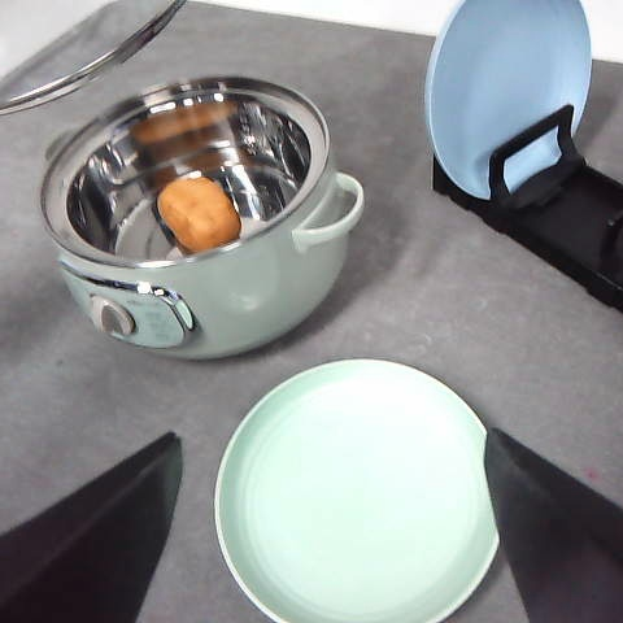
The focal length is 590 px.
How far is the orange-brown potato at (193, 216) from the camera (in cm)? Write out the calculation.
True size ≈ 5.7 cm
Endpoints: (172, 231), (225, 196)
Size in pixels = √((225 − 172)² + (231 − 196)²) = 64 px
Distance = focal length × true size ÷ size in pixels = 590 × 5.7 ÷ 64 = 52.5 cm
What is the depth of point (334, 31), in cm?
85.6
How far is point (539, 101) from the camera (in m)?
0.578
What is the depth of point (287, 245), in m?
0.437
